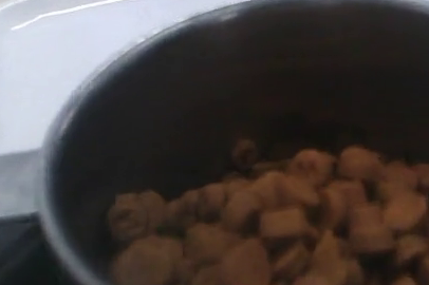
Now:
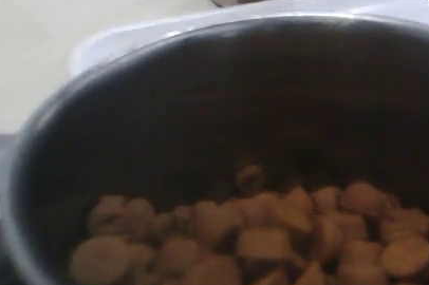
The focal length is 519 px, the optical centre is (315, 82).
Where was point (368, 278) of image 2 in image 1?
on the gripper
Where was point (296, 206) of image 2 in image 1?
on the gripper
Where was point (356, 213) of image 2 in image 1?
on the gripper
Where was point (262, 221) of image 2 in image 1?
on the gripper
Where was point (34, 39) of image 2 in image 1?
out of view
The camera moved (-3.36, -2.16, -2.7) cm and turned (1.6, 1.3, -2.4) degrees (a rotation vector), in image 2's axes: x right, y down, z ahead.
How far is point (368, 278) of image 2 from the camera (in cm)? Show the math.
Same point in image 1: it moves with the camera, so can't triangulate
Estimated depth: about 6.8 cm
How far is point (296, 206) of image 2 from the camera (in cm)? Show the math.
Same point in image 1: it moves with the camera, so can't triangulate
Estimated depth: about 9.3 cm
